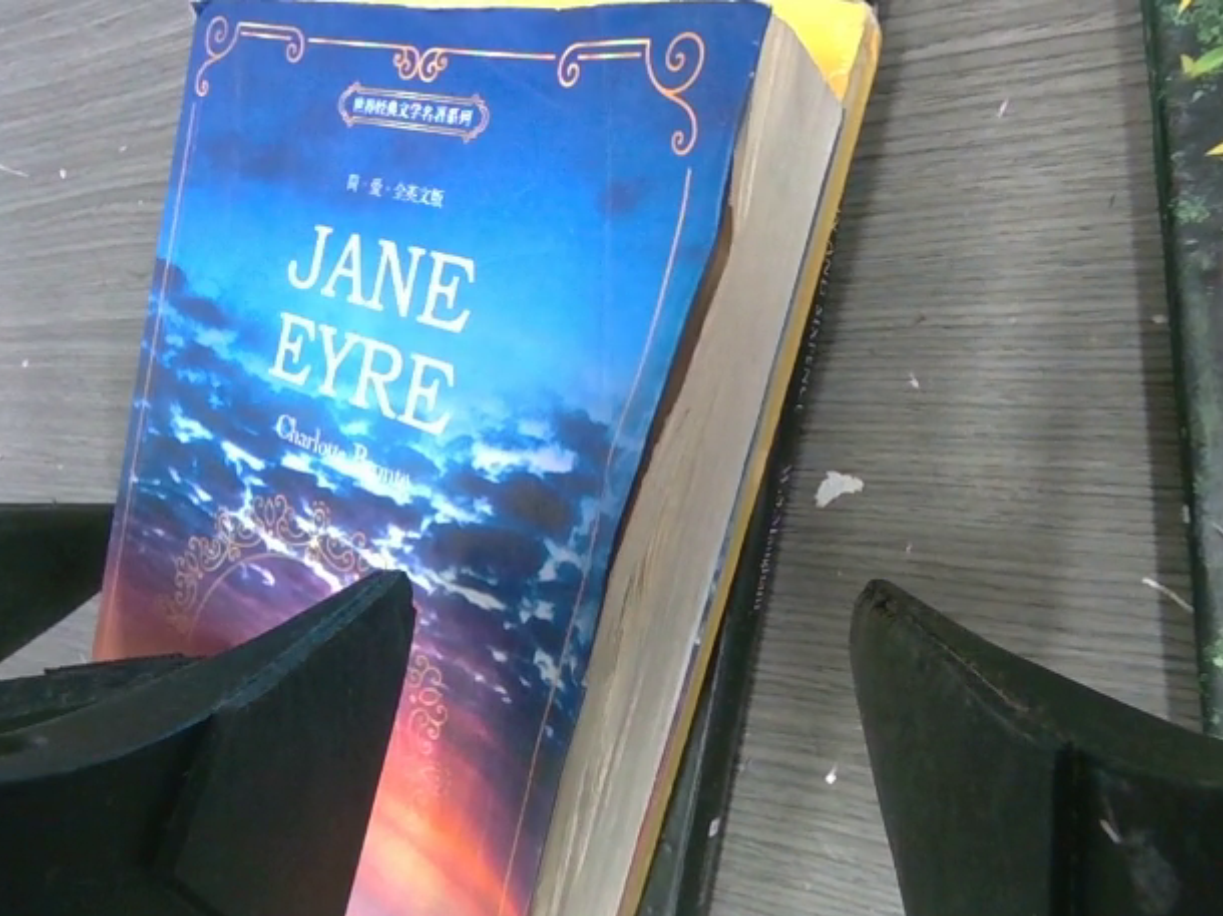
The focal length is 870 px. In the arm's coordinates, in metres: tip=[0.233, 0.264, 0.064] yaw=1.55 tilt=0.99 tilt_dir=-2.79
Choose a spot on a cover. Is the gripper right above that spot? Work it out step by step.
Cover: pixel (450, 175)
Going straight down, the gripper lands at: (625, 596)
Offset right in the image ≈ -0.030 m
Offset up in the image ≈ 0.074 m
Image right, in the arm's axes = (cos(yaw), sin(yaw)) = (cos(1.55), sin(1.55)) = (0.021, 1.000)
Image up, in the arm's axes = (-sin(yaw), cos(yaw)) = (-1.000, 0.021)
Move = offset right × image right + offset up × image up = -0.030 × (0.021, 1.000) + 0.074 × (-1.000, 0.021) = (-0.075, -0.028) m
Target = tip + move = (0.233, 0.264) + (-0.075, -0.028) = (0.158, 0.236) m
Length of the move = √((-0.075)² + (-0.028)²) = 0.080 m
Lined up (within 0.02 m)? 0.080 ≥ 0.02, so no
